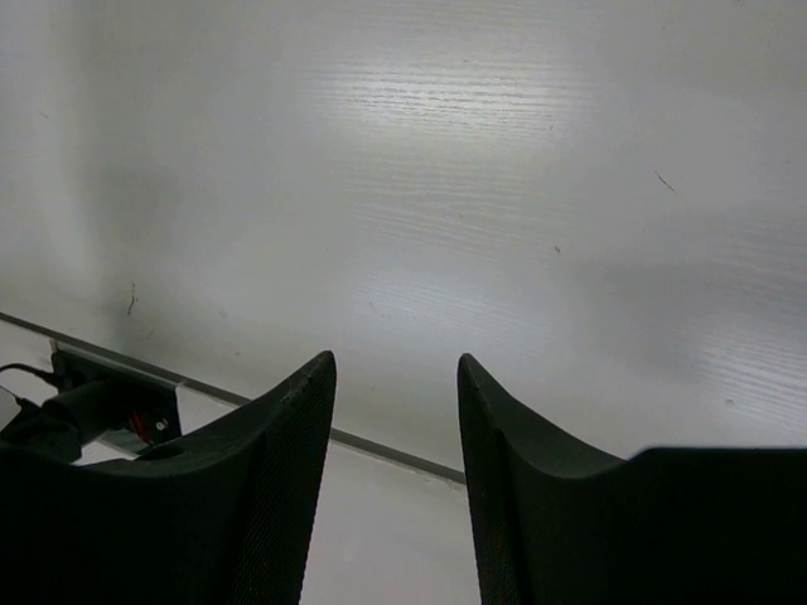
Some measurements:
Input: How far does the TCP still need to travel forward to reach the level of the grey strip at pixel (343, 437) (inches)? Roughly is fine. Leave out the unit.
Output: 4
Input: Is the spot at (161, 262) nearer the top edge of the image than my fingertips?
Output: yes
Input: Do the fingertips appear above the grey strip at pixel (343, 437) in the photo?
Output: yes
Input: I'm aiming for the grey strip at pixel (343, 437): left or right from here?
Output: left
